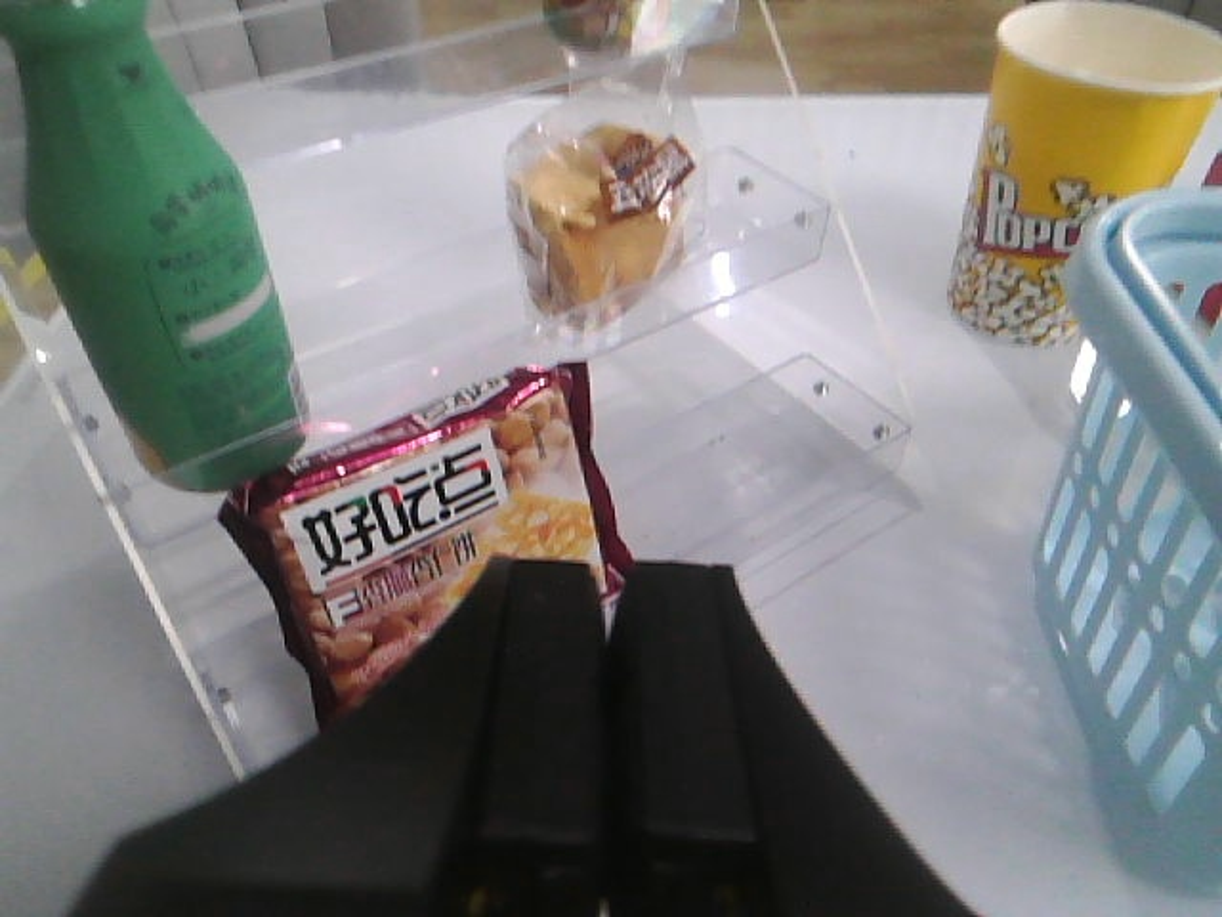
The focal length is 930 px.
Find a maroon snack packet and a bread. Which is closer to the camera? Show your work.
Maroon snack packet: at (430, 545), depth ≈ 35.1 cm
Bread: at (596, 209), depth ≈ 39.2 cm
Comparison: 35.1 < 39.2
Closer: maroon snack packet
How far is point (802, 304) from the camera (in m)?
0.62
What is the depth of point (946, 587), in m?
0.45
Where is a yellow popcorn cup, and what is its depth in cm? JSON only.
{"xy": [1070, 172], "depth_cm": 49.8}
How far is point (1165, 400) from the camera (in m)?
0.28
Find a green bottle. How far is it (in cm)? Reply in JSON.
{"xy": [163, 268], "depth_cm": 28.9}
